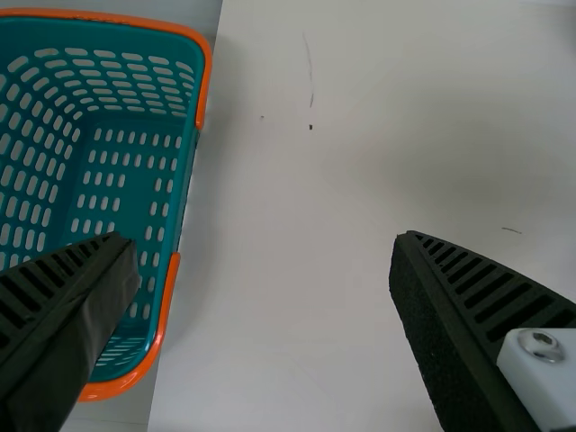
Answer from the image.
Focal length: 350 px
Measured from the camera, the closer of the spot at (396, 96) and the spot at (88, 346) is the spot at (88, 346).
The camera sees the spot at (516, 217) at a depth of 402 millimetres.
The spot at (496, 176) lies at roughly 412 millimetres from the camera.
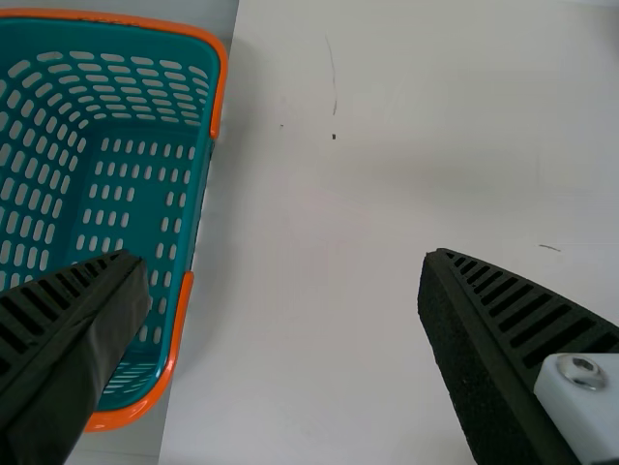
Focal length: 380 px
Measured from the camera, the closer of the spot at (162, 261) and the spot at (543, 263) is the spot at (543, 263).
The camera sees the spot at (370, 91) at a depth of 430 millimetres.
The spot at (293, 225) lies at roughly 389 millimetres from the camera.
